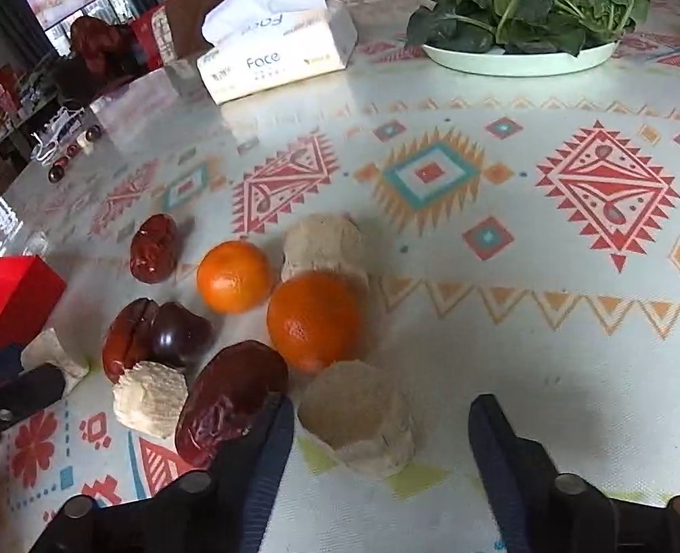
the spot at (610,316) distance to camera (centimeters) = 12.5
the spot at (335,301) depth from viewpoint (centimeters) = 13.7
closest between the spot at (655,399) and the spot at (245,216) = spot at (655,399)
3D dist the spot at (480,119) to the spot at (655,399) (centimeters) = 18.5
the spot at (480,119) depth from viewpoint (centimeters) = 22.7
camera-to-spot at (592,318) distance (centimeters) = 12.7
